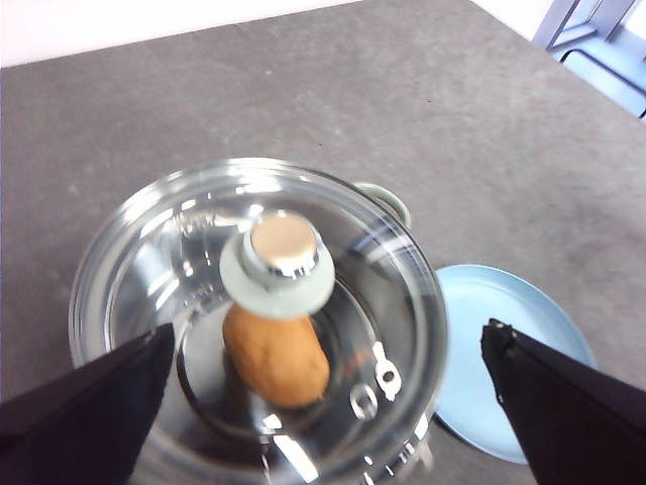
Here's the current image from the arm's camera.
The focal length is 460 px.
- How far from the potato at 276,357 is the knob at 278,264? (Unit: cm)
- ~9 cm
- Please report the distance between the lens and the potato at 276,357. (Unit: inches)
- Somewhere near 12 in.
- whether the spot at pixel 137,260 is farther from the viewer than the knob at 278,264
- Yes
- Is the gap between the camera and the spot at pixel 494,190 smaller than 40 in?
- Yes
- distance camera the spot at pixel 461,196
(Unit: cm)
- 61 cm from the camera.
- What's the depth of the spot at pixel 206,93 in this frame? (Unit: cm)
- Depth: 63 cm.
